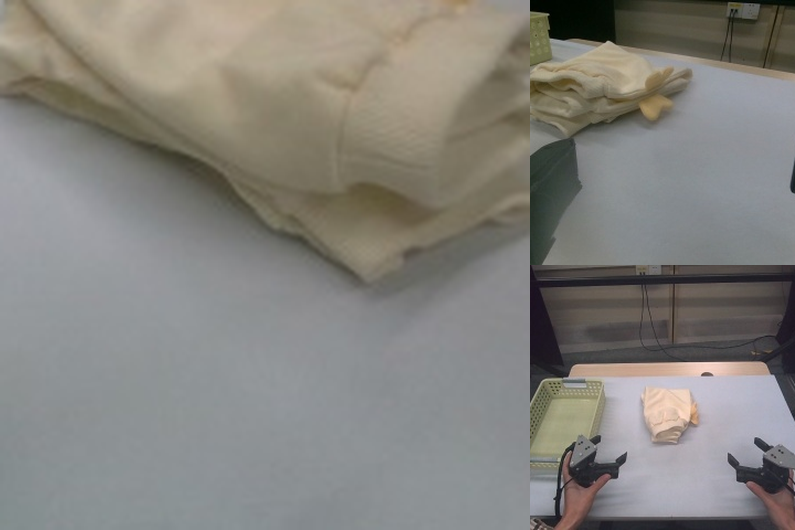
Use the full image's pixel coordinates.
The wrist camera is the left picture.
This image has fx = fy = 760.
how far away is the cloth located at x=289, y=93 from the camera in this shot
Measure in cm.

21.9 centimetres

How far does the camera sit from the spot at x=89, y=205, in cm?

25.8 centimetres

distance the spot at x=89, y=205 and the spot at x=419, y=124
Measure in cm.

11.3 centimetres

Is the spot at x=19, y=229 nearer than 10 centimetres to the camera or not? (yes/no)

No

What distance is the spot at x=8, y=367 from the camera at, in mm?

199 millimetres

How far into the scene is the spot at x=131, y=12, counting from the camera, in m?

0.293 metres

